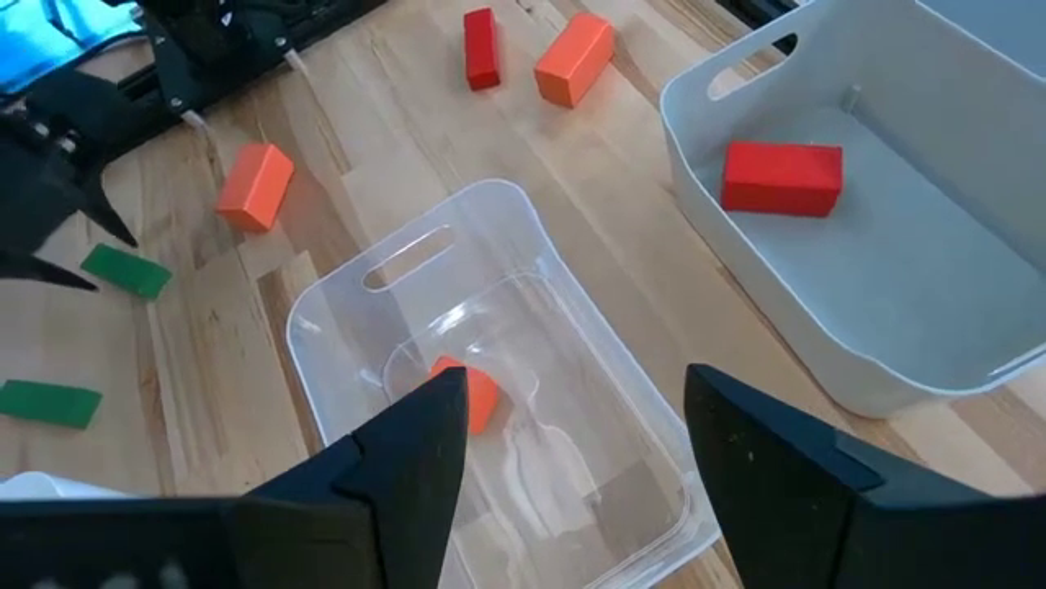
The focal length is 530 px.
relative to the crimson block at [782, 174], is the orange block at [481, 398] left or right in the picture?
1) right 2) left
2)
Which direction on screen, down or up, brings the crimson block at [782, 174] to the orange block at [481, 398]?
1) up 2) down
2)
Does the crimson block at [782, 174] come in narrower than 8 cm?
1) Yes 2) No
1)
